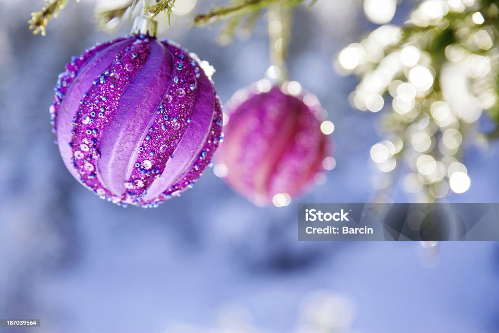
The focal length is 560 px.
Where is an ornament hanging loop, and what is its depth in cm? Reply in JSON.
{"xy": [278, 41], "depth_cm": 38.5}
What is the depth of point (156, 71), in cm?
25.4
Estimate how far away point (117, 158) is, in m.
0.26
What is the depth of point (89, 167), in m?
0.26
